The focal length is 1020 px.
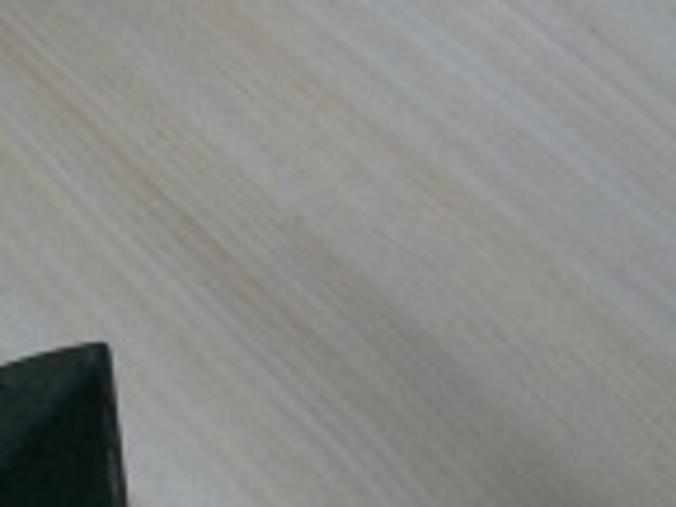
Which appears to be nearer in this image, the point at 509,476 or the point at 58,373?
the point at 58,373

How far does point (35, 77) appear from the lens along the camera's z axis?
0.220m

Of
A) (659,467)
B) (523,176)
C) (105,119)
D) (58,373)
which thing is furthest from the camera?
(105,119)

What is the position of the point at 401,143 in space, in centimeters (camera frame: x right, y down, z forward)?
(1.3, -2.1, 19.4)

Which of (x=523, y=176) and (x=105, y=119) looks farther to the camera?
(x=105, y=119)

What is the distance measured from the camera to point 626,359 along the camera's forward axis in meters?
0.169

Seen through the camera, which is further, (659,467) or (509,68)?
(509,68)

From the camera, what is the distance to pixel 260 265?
0.192 metres

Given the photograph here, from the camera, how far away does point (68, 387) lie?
88mm

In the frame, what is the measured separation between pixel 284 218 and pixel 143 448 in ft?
0.159

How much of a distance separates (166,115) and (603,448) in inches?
4.20

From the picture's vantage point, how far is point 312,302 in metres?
0.187

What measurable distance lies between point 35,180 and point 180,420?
0.059 meters

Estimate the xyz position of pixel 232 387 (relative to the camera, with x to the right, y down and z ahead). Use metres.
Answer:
(-0.018, 0.024, 0.184)

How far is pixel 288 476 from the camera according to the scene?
0.175m

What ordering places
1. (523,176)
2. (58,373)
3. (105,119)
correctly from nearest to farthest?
(58,373) → (523,176) → (105,119)

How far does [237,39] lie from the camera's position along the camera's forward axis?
212 mm

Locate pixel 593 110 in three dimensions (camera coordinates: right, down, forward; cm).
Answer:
(4.8, -2.7, 18.7)

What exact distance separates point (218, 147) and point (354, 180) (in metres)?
0.028

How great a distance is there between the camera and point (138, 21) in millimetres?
219

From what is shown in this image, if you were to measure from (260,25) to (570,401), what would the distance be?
0.323 feet

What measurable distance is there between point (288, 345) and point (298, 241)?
0.78 inches

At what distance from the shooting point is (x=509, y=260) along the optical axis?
0.592 feet
